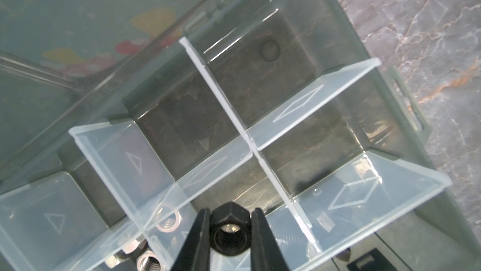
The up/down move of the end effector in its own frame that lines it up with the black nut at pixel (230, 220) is one centimetre up.
